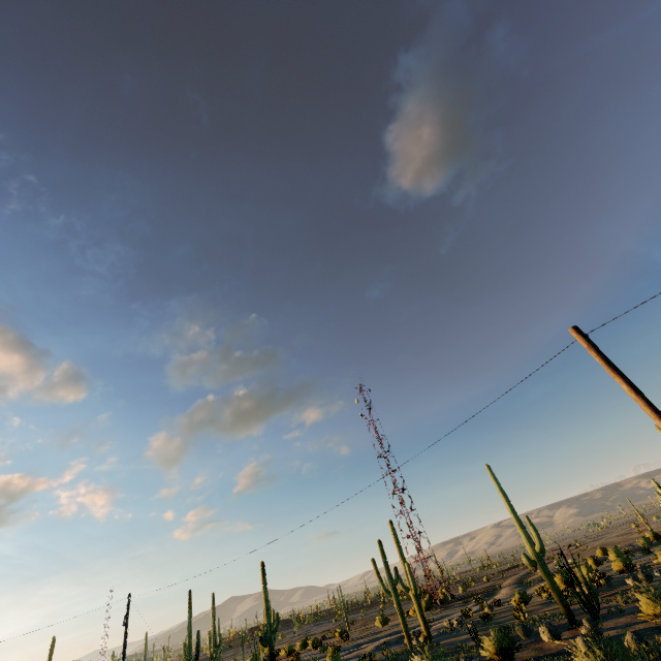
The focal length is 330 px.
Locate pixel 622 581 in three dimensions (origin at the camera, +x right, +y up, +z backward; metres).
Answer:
(29.35, -25.30, -33.25)

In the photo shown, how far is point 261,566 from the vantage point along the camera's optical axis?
3391cm

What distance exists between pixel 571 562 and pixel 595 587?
57.0m

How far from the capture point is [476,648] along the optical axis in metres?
22.5

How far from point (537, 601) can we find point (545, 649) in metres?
22.5

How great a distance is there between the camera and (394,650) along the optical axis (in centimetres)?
2888

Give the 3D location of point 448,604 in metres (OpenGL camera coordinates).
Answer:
(24.38, -56.52, -68.12)

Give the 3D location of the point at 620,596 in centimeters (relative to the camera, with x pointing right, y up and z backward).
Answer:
(2112, -1939, -2409)

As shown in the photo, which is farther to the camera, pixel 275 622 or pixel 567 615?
pixel 275 622

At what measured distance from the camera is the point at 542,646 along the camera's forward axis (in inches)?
763

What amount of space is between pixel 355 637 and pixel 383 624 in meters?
5.91

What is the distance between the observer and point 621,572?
133ft

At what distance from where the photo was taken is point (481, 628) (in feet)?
96.8

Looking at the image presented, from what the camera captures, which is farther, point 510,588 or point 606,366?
point 510,588

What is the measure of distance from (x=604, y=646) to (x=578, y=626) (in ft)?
22.4

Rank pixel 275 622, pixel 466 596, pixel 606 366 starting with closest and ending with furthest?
pixel 606 366, pixel 275 622, pixel 466 596

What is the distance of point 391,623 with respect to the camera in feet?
212

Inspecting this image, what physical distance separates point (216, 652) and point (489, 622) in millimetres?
32124

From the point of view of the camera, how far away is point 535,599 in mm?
37719

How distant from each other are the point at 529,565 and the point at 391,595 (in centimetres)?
1268

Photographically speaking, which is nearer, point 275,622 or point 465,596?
point 275,622

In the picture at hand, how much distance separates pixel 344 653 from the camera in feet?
129

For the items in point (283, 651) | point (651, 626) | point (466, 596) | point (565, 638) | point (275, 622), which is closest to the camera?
point (651, 626)
